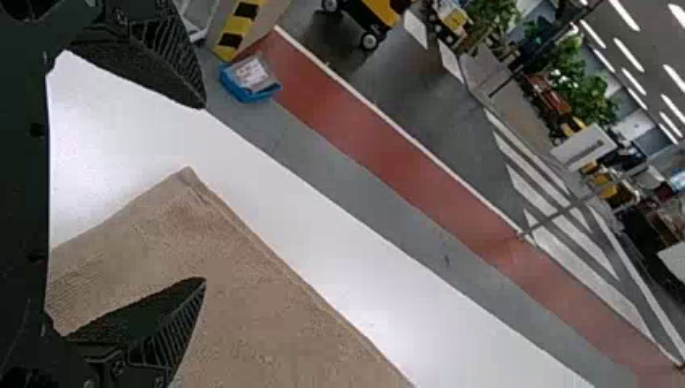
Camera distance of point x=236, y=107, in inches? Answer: 70.2in
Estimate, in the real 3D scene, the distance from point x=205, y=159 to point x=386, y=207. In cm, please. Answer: 180.3cm
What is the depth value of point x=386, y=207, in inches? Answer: 82.9in
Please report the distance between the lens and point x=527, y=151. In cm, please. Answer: 610.9cm
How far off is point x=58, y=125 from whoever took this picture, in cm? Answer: 27.8cm
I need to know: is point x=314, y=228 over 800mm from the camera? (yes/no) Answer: no
